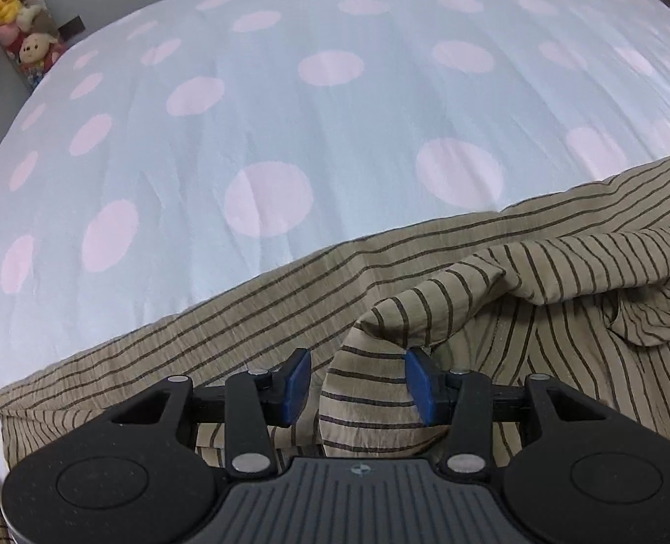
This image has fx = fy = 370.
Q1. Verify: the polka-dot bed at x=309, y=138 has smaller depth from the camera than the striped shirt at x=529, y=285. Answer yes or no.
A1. No.

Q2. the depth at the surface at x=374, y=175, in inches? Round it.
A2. 10 inches.

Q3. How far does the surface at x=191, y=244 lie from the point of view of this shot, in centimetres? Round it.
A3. 24 centimetres.

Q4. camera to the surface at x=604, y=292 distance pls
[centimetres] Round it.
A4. 18 centimetres.

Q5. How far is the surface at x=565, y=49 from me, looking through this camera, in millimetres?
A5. 318 millimetres.

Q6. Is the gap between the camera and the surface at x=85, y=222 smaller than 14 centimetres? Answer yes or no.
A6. No.

